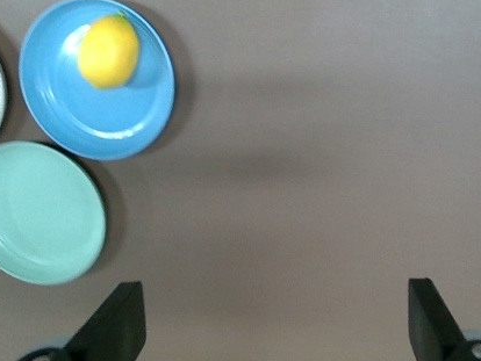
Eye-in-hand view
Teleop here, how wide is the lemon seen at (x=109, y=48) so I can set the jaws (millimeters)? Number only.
64
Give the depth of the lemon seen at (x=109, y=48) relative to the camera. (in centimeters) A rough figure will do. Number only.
50
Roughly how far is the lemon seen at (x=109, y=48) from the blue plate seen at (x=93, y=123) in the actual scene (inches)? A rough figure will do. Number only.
5
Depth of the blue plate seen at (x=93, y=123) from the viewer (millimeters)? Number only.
578
